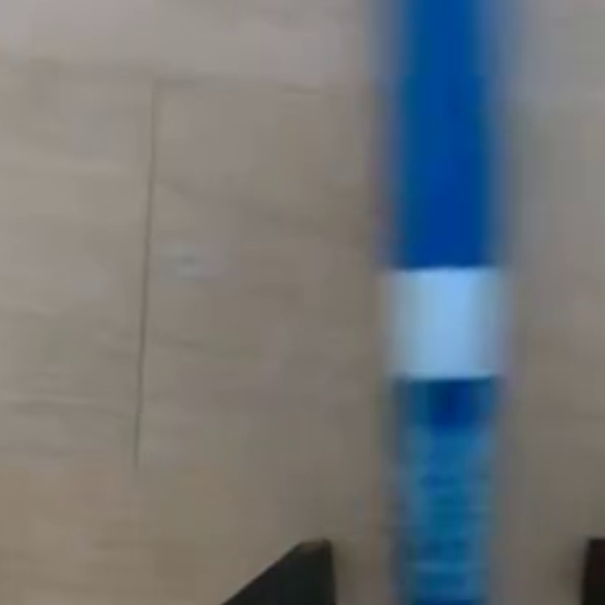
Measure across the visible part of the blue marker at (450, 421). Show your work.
True size ≈ 1.1 cm
Endpoints: (396, 421), (493, 421)
Size in pixels = 493 - 396 = 97 px
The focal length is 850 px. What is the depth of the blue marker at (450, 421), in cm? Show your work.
Distance from the camera = focal length × true size / size in pixels = 850 × 1.1 / 97 = 9.6 cm
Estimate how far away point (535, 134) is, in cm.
10.3
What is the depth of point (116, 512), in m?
0.11
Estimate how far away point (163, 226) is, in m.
0.10
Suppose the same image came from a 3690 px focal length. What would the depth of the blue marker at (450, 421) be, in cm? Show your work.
Distance from the camera = focal length × true size / size in pixels = 3690 × 1.1 / 97 = 41.8 cm
